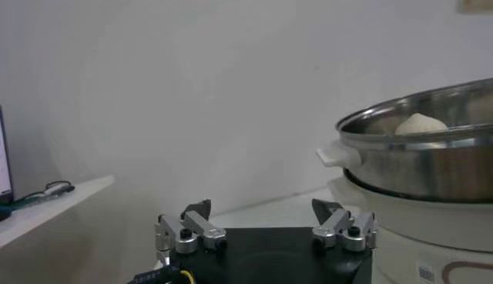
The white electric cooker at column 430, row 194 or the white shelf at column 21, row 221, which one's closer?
The white electric cooker
